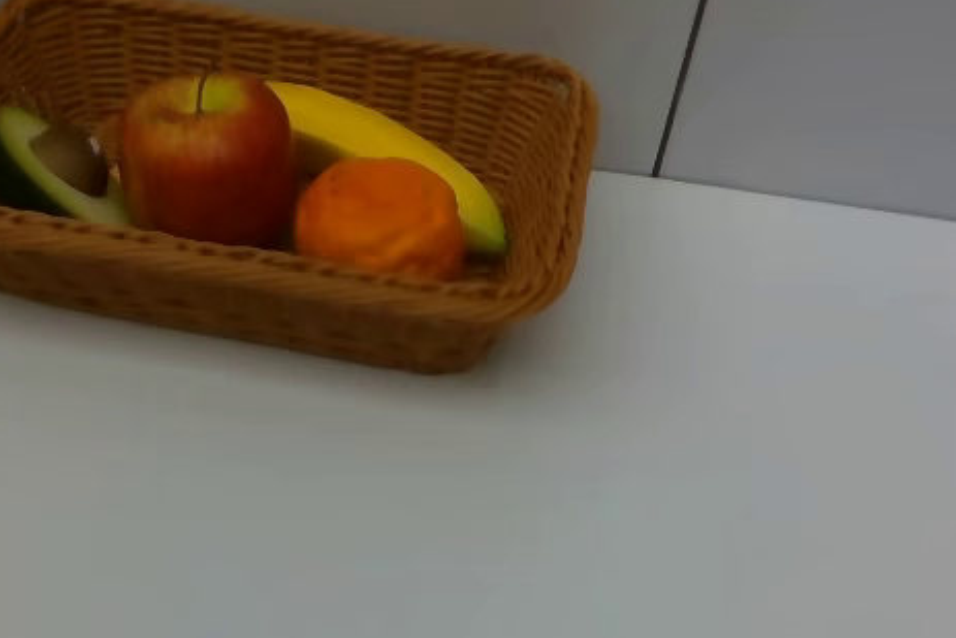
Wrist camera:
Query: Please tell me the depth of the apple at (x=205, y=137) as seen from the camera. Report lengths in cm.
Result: 52.6 cm
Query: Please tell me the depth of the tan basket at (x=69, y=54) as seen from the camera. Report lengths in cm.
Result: 63.1 cm
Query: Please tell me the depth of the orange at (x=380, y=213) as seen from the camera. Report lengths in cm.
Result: 52.5 cm
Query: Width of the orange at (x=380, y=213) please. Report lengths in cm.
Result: 7.0 cm
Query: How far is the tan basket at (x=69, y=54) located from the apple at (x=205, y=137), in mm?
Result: 150 mm
